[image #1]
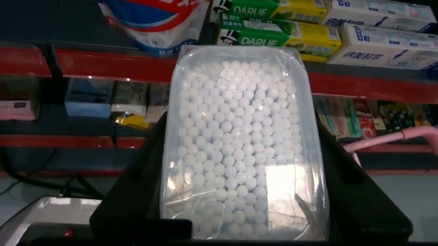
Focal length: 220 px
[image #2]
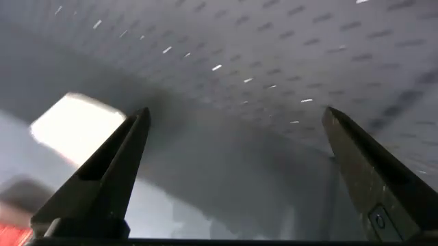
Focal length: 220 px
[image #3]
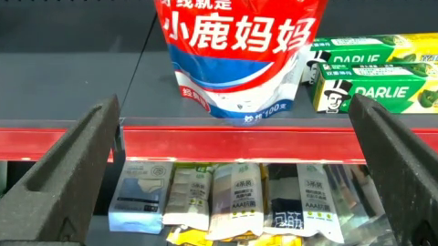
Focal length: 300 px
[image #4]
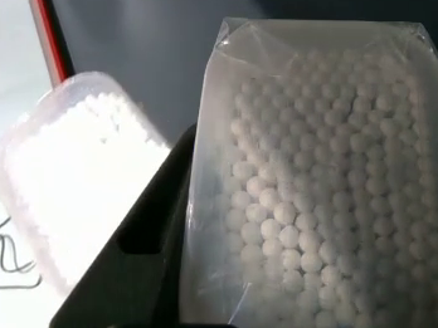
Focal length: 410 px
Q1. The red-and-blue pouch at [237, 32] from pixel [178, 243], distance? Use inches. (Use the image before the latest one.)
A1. 21.4 inches

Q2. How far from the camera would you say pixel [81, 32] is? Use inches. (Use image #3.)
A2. 18.7 inches

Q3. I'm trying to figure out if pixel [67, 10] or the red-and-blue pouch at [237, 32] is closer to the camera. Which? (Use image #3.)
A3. The red-and-blue pouch at [237, 32]

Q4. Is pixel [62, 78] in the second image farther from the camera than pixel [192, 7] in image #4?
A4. Yes

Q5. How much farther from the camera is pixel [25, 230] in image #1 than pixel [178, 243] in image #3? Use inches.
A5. 6.5 inches

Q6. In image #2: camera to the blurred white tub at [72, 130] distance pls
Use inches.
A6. 9.5 inches

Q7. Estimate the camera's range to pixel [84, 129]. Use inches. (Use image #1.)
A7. 26.0 inches

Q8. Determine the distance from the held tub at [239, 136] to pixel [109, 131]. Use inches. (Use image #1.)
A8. 26.6 inches

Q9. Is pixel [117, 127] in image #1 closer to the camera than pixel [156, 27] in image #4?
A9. No

